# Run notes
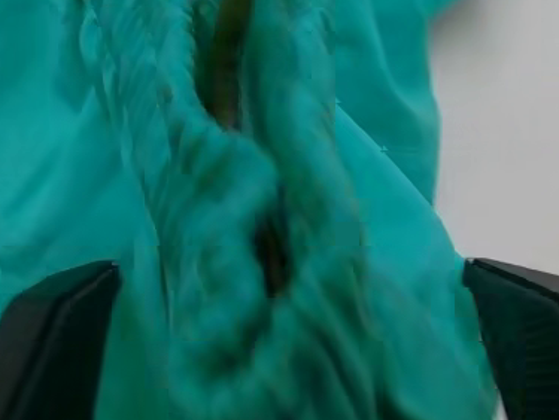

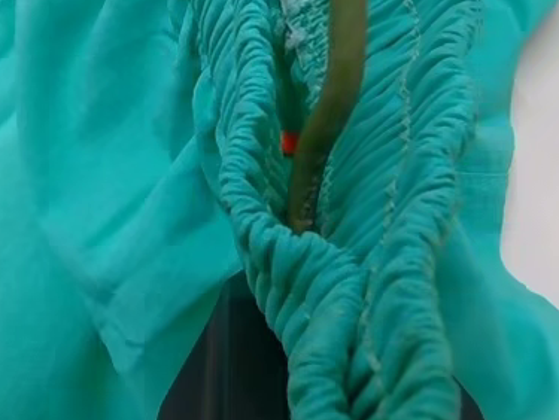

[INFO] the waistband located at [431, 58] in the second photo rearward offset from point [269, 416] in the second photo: 1.0 inches.
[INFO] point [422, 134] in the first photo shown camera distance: 5.6 inches.
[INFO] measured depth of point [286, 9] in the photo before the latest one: 3.8 inches.
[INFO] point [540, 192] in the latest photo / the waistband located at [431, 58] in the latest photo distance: 4.7 inches.
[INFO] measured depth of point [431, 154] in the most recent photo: 3.0 inches.
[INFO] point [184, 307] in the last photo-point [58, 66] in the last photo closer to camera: Point [184, 307] in the last photo.
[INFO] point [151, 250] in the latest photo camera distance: 4.3 inches.
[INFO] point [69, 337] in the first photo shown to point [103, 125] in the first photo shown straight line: 2.0 inches.
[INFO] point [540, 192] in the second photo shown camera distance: 7.4 inches.
